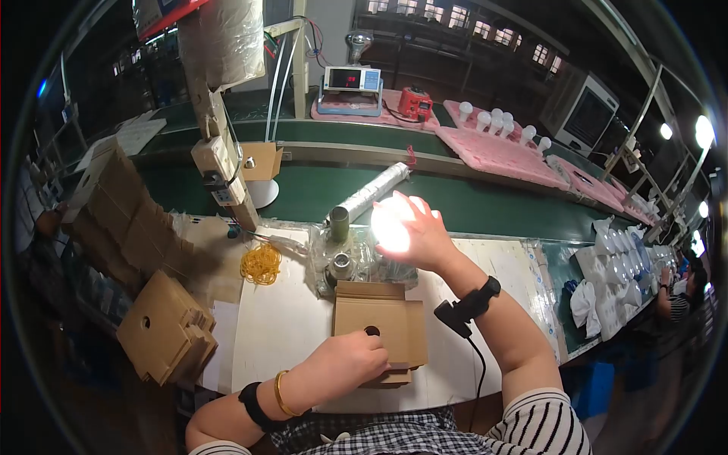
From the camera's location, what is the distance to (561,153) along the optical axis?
1.27m

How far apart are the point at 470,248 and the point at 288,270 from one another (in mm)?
453

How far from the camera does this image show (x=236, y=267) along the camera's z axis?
0.45 m

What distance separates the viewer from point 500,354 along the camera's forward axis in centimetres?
26.0

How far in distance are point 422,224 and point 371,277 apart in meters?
0.17

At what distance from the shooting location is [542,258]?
1.915 feet

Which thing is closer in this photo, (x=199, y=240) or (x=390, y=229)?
(x=390, y=229)

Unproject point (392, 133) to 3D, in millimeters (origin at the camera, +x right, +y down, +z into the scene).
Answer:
(87, -401, 923)

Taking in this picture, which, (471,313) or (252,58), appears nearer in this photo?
(252,58)

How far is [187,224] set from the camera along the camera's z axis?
19.16 inches

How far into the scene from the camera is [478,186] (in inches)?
29.90

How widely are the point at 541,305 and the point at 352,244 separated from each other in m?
0.53

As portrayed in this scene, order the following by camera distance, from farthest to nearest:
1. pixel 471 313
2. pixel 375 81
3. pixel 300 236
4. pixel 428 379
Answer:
pixel 375 81 > pixel 300 236 > pixel 428 379 > pixel 471 313

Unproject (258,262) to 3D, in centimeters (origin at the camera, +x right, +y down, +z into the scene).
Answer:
(-24.6, 7.3, 45.6)

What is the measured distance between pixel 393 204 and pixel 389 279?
0.536 ft

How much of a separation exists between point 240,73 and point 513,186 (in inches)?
35.58

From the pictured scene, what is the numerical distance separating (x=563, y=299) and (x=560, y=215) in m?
0.44

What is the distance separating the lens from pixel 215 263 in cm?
45.4

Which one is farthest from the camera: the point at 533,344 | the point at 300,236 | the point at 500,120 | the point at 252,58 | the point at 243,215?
the point at 500,120

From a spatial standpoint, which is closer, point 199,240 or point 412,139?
point 199,240

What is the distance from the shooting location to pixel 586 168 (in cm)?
121.3

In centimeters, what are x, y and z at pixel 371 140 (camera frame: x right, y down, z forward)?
(-0.3, -37.1, 93.8)

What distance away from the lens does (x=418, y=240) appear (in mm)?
350
